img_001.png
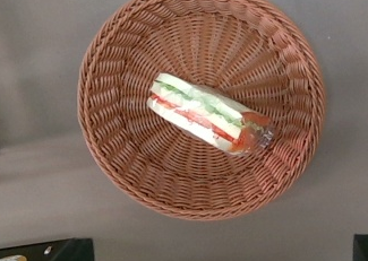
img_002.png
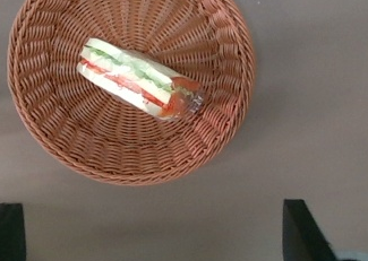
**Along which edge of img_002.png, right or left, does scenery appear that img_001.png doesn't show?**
right

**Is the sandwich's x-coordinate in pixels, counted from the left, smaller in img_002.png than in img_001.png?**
yes

